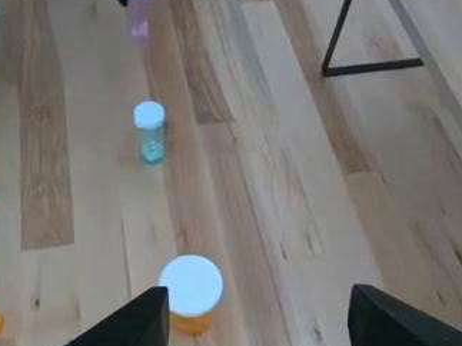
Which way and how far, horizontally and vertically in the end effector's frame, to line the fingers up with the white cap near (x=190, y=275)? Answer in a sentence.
The alignment correction needed for the white cap near (x=190, y=275) in the gripper's own frame is 3.0 cm left and 9.1 cm down.
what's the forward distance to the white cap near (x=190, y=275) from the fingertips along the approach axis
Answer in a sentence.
For the fingertips to be even with the white cap near (x=190, y=275), the arm must advance 20.2 cm.
